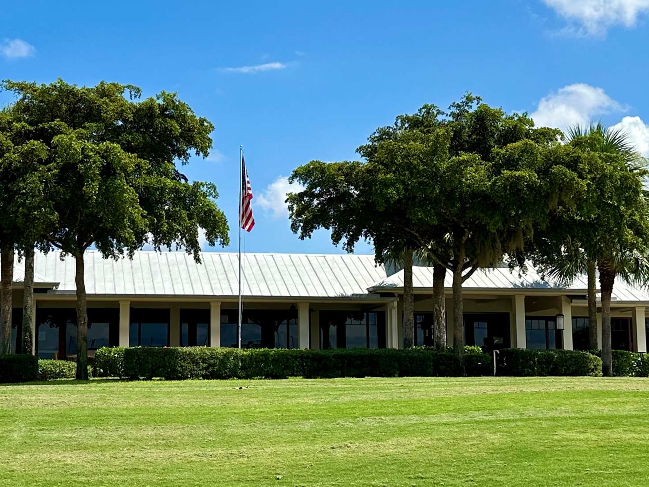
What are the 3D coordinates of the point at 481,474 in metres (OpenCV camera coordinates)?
(1.93, 2.87, 12.12)

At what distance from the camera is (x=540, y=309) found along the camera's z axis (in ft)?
123

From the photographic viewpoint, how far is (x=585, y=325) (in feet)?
128

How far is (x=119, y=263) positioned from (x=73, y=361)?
10227 mm

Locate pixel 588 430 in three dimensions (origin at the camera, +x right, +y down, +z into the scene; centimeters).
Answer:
(379, 270, 1422)

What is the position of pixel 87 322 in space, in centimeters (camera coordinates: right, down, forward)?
(-702, 235, 2784)

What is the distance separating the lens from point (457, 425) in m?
14.4

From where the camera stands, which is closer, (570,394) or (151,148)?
(570,394)

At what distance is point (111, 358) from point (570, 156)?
12.5 metres

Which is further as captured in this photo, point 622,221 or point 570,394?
point 622,221

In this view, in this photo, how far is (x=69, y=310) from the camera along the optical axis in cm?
3282

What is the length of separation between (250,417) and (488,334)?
78.9 feet

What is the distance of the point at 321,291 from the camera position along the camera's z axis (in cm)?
3256

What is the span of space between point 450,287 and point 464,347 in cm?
693

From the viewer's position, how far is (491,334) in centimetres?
3776

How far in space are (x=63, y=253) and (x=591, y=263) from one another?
14.8m

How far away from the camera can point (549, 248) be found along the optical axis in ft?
89.6

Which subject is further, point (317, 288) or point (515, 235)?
point (317, 288)

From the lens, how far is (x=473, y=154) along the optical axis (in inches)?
997

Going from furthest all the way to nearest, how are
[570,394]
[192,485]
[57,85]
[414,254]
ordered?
[414,254]
[57,85]
[570,394]
[192,485]

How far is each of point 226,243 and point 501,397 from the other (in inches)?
367

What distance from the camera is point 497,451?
13.1 meters

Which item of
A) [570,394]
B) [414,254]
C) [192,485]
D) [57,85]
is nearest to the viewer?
[192,485]
